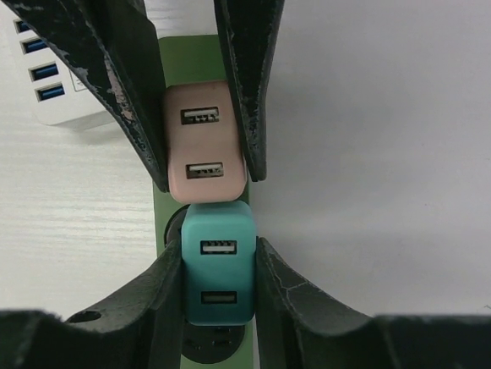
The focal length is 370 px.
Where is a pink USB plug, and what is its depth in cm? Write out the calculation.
Position in the image: (205, 163)
Opposite edges: (201, 82), (209, 202)
Size in the image = sqrt((209 - 201)^2 + (202 - 82)^2) = 120 px
Physical size: about 3.9 cm
Depth = focal length * physical size / size in the image = 370 * 3.9 / 120 = 12.0 cm
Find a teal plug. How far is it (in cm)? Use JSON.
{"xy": [218, 225], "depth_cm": 12.4}
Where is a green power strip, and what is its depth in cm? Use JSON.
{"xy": [191, 54], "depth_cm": 16.2}
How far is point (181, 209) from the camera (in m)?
0.167
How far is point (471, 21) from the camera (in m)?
0.184
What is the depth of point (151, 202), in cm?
20.3
